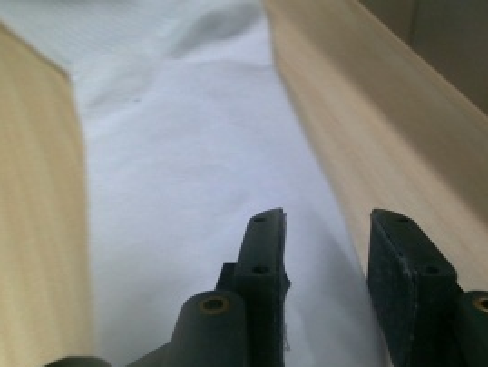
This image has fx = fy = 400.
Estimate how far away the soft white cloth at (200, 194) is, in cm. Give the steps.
True size ≈ 8.4 cm
Opposite edges: (91, 233), (312, 156)
Apparent size = sqrt((312 - 91)^2 + (233 - 156)^2) = 234 px
Distance from the camera = focal length * true size / apparent size = 400 * 8.4 / 234 = 14.4 cm
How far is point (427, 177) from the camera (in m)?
0.140
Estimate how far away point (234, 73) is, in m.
0.172
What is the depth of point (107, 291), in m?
0.128
